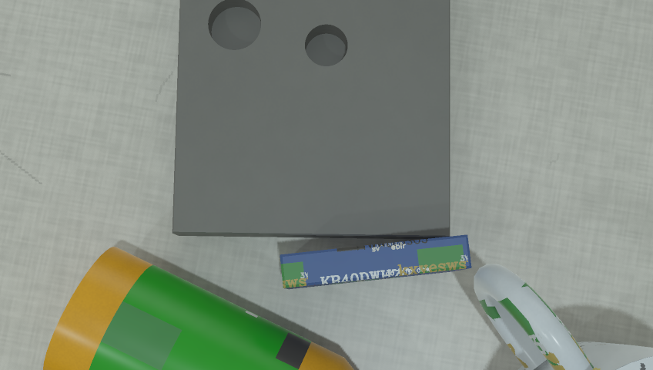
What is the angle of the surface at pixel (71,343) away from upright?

about 71°

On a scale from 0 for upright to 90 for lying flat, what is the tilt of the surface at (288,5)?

about 90°

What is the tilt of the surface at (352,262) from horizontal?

about 0°

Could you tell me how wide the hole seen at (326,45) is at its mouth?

about 1.6 centimeters

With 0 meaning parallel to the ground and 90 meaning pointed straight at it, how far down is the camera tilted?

about 83°

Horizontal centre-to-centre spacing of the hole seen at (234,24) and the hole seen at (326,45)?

about 3.5 centimeters

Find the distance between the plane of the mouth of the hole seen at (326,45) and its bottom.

about 1.2 centimeters

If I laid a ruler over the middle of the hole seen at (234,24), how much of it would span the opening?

about 2.0 centimeters

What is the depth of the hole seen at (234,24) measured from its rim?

about 1.1 centimeters

